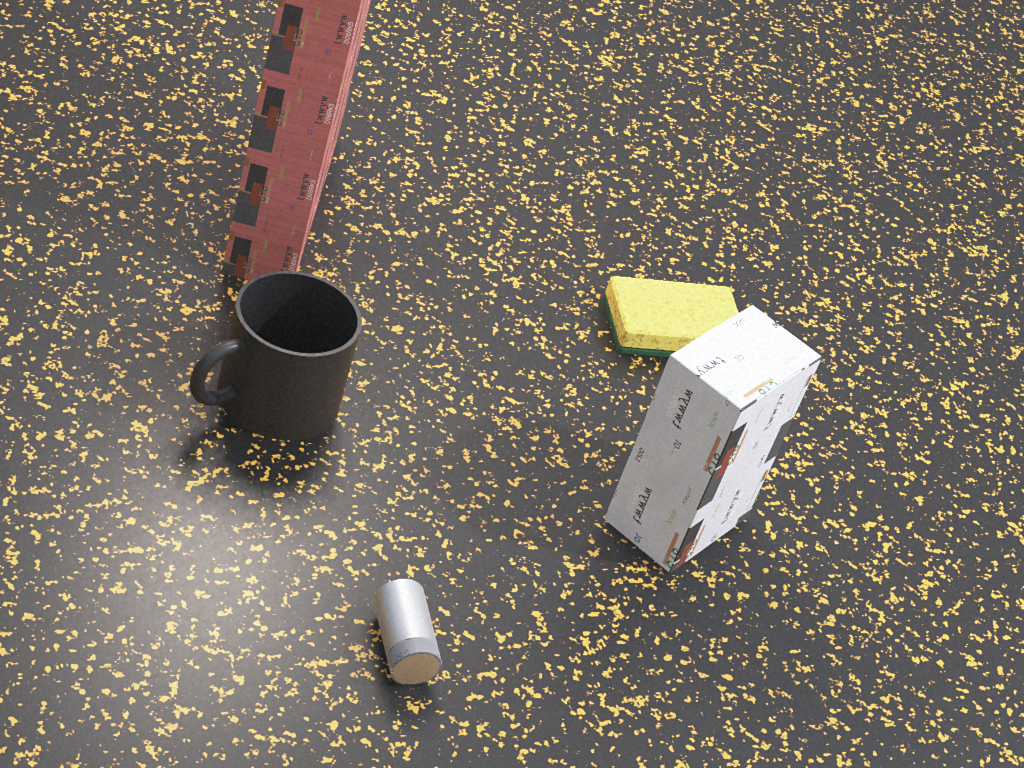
Find the distance between the mug seen at (278, 376) and the camera. Give it in m. -> Roughly 1.46 m
Estimate the distance that separates the battery seen at (407, 632) and the box seen at (711, 436). Give it in m. -> Roughly 0.24 m
Figure out whether the sponge seen at (663, 313) or the battery seen at (407, 632) is nearer the camera. -> The battery
So how far away from us is the spot at pixel (630, 175) in this picture in m? -> Roughly 1.84 m
Which is closer to where the photo was taken from, the box seen at (711, 436) or the spot at pixel (576, 310)? -> The box seen at (711, 436)
From the camera's point of view, is the spot at pixel (724, 413) more than 2.2 m away? (Y/N) -> N
Work out which of the spot at pixel (884, 746) and the spot at pixel (798, 417) is closer to the camera. -> The spot at pixel (884, 746)
